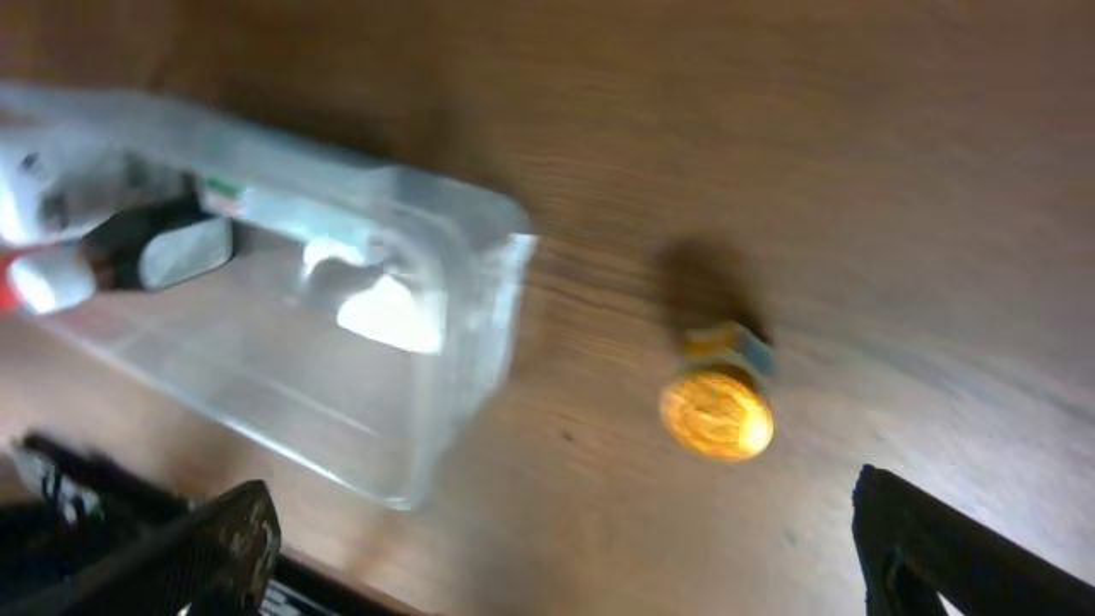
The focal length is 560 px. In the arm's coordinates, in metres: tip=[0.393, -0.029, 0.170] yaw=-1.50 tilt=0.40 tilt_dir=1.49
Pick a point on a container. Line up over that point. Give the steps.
Container: at (332, 344)
Going straight down, the gripper lands at: (701, 250)
Offset right in the picture: about -0.233 m
Offset up in the picture: about -0.094 m
Picture right, in the arm's axes = (cos(yaw), sin(yaw)) = (cos(-1.50), sin(-1.50)) = (0.071, -0.997)
Picture up, in the arm's axes = (-sin(yaw), cos(yaw)) = (0.997, 0.071)
Move = offset right * picture right + offset up * picture up = -0.233 * (0.071, -0.997) + (-0.094) * (0.997, 0.071) = (-0.110, 0.226) m
New position = tip + move = (0.393, -0.029) + (-0.110, 0.226) = (0.283, 0.197) m
Length of the move = sqrt((-0.110)^2 + 0.226^2) = 0.251 m
Lined up before moving (within 0.02 m)? 0.251 >= 0.02, so no
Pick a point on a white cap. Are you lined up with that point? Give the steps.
White cap: at (52, 274)
Going straight down, the gripper lands at: (701, 250)
Offset right in the picture: about -0.303 m
Offset up in the picture: about -0.021 m
Picture right, in the arm's axes = (cos(yaw), sin(yaw)) = (cos(-1.50), sin(-1.50)) = (0.071, -0.997)
Picture up, in the arm's axes = (-sin(yaw), cos(yaw)) = (0.997, 0.071)
Move = offset right * picture right + offset up * picture up = -0.303 * (0.071, -0.997) + (-0.021) * (0.997, 0.071) = (-0.042, 0.301) m
New position = tip + move = (0.393, -0.029) + (-0.042, 0.301) = (0.351, 0.272) m
Length of the move = sqrt((-0.042)^2 + 0.301^2) = 0.304 m
Lined up (within 0.02 m)? 0.304 >= 0.02, so no
